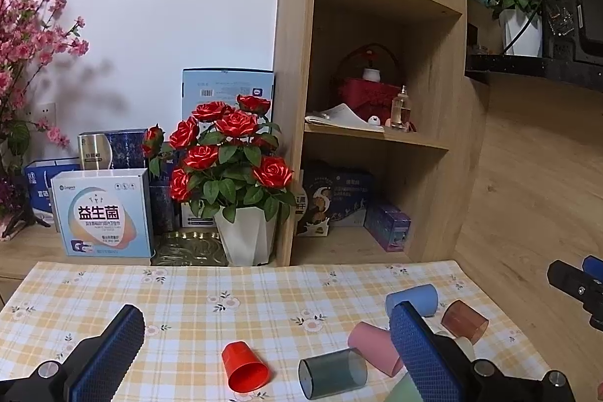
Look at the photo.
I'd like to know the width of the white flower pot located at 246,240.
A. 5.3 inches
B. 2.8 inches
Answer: A. 5.3 inches
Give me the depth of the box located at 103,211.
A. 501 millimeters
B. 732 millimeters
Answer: B. 732 millimeters
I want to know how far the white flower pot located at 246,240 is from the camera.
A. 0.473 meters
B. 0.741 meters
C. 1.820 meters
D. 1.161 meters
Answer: B. 0.741 meters
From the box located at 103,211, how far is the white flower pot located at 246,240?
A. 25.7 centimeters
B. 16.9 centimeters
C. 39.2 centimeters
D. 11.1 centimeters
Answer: C. 39.2 centimeters
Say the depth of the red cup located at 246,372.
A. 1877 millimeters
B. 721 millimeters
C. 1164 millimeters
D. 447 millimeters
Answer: D. 447 millimeters
